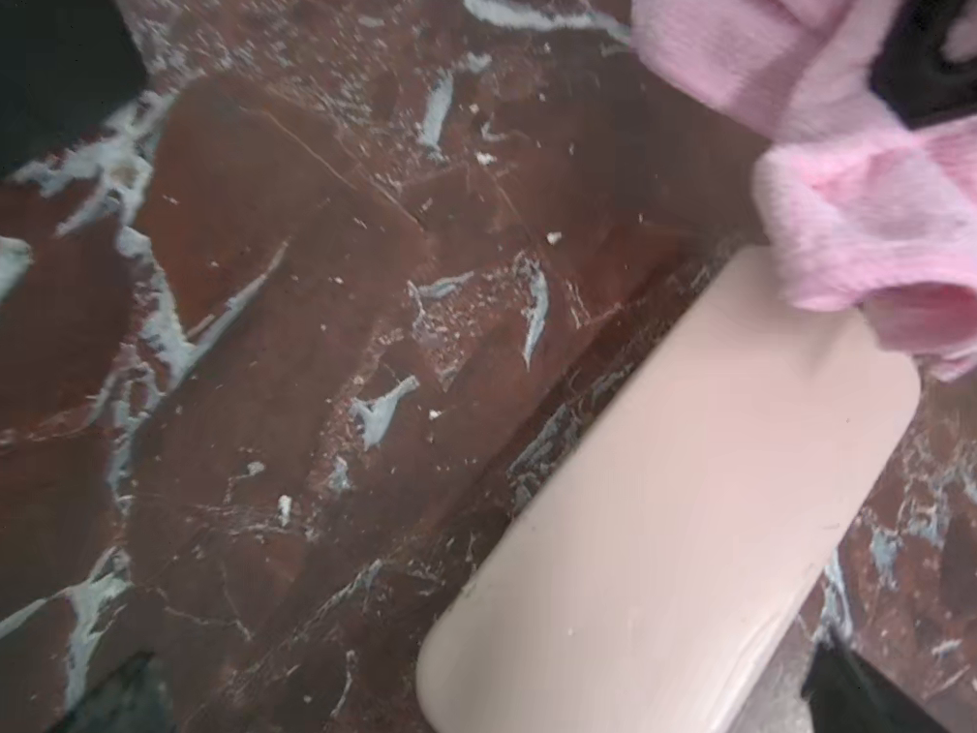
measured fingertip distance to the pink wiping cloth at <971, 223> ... 11cm
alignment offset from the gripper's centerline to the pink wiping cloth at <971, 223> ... 9cm to the right, then 5cm up
